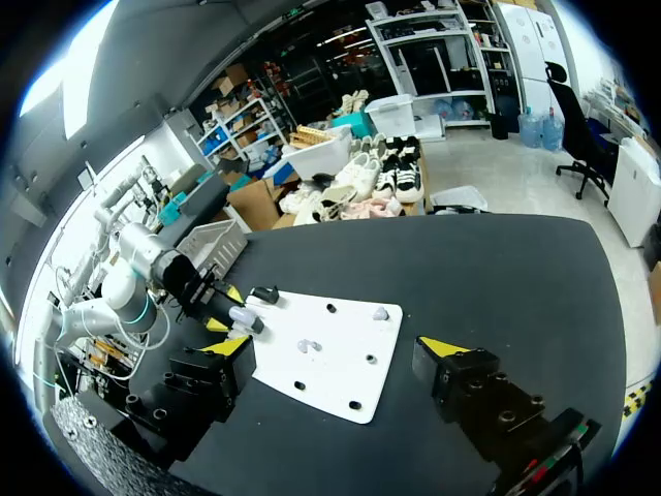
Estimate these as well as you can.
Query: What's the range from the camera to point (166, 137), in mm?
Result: It's roughly 3142mm from the lens.
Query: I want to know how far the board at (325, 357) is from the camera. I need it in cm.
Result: Estimated at 26.8cm.
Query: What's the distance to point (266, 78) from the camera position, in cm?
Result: Looks like 224.4cm.
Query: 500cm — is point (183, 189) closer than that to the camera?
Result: Yes
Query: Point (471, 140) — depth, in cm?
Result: Approximately 195.5cm.
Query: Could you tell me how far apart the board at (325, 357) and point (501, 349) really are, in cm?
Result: Around 22.3cm, point to point.
